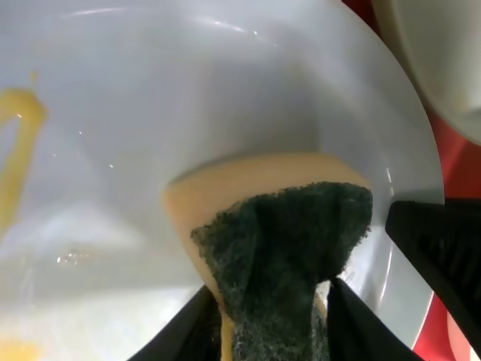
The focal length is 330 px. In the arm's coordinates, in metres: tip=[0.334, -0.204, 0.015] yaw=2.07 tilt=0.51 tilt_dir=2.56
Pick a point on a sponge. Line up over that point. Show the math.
Sponge: at (287, 235)
Where the gripper would land: (274, 296)
Error right in the picture ≈ -0.001 m
Error up in the picture ≈ 0.023 m
Picture right, in the arm's axes = (cos(yaw), sin(yaw)) = (cos(2.07), sin(2.07)) = (-0.479, 0.878)
Picture up, in the arm's axes = (-sin(yaw), cos(yaw)) = (-0.878, -0.479)
Move = error right × picture right + error up × picture up = -0.001 × (-0.479, 0.878) + 0.023 × (-0.878, -0.479) = (-0.020, -0.012) m
Target = tip + move = (0.334, -0.204) + (-0.020, -0.012) = (0.314, -0.216) m
Length of the move = √((-0.020)² + (-0.012)²) = 0.023 m
Lined up already (within 0.02 m)? 0.023 ≥ 0.02, so no
